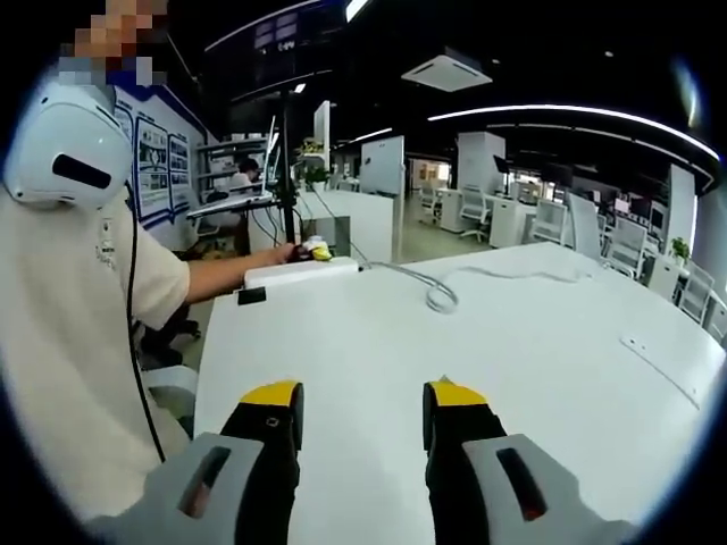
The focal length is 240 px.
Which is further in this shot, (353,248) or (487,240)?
(487,240)

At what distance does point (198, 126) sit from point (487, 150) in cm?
688.4

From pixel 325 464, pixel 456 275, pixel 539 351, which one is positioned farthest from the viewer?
pixel 456 275

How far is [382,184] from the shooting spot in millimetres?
2473

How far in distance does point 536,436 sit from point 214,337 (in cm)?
38.1

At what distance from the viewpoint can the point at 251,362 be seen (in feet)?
0.768

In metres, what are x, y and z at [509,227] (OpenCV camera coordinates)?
(2.121, -0.706, 2.940)

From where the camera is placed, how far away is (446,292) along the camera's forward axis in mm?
392

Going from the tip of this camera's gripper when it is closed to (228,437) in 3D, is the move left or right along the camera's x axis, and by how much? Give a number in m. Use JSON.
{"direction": "left", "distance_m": 0.066}

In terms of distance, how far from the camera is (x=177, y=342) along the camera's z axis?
4.139 ft

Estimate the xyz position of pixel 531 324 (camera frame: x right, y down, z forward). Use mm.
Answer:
(256, 73, 293)

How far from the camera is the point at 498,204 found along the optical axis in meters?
3.018

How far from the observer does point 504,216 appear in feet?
9.681

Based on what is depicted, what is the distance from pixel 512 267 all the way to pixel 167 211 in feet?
11.089

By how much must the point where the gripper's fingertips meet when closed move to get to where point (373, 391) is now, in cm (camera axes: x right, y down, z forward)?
(-0.1, 5.3, 8.0)

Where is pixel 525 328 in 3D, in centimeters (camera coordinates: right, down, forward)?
(23.7, 7.6, 28.4)

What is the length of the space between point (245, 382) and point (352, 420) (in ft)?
0.380

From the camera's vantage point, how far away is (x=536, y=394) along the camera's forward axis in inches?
6.96

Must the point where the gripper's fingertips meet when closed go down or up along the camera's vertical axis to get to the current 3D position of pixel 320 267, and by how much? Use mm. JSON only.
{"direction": "up", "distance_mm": 73}

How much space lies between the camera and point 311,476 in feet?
0.408

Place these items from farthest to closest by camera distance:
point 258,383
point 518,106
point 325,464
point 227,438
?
point 518,106
point 258,383
point 325,464
point 227,438

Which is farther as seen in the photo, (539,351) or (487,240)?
(487,240)

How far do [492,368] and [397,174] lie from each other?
2239mm

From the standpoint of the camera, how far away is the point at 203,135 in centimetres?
364.7

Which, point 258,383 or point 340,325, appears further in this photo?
point 340,325

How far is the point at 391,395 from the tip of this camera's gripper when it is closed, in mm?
94

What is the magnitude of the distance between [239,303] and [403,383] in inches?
11.09
